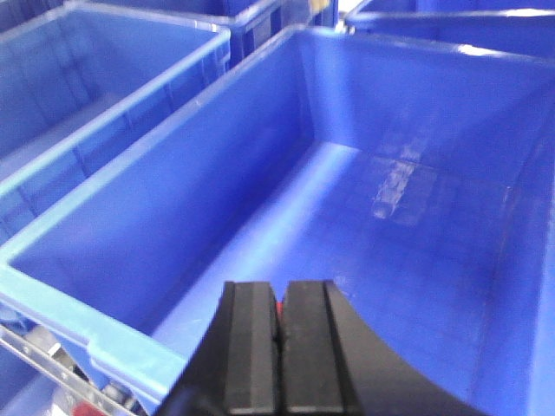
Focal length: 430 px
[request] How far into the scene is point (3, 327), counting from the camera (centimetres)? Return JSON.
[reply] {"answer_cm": 41.6}
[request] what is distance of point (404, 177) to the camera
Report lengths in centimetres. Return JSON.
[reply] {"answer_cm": 60.5}
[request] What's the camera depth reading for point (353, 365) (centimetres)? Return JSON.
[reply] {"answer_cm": 8.1}
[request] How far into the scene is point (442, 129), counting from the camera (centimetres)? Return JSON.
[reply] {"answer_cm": 56.8}
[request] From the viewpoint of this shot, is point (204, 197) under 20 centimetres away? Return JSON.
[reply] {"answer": false}
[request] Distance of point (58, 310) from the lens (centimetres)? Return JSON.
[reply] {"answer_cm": 27.4}
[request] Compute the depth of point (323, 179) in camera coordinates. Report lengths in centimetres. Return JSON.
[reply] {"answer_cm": 61.3}
